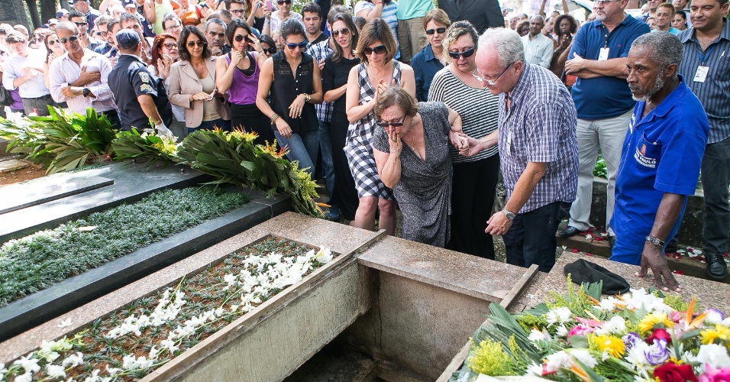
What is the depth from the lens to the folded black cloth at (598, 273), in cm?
259.6
